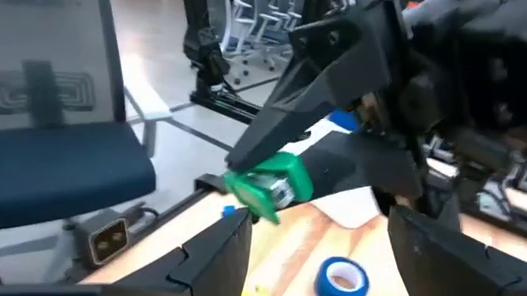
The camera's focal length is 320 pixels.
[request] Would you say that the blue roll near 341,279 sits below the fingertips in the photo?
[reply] Yes.
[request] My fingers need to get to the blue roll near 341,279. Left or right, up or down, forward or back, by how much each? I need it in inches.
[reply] Right by 2.1 inches, down by 8.2 inches and forward by 8.4 inches.
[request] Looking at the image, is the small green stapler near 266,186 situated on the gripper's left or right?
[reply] Left.
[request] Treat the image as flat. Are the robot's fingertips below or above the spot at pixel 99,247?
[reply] Above.
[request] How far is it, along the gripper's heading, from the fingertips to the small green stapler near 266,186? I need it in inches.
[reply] 0.6 inches.
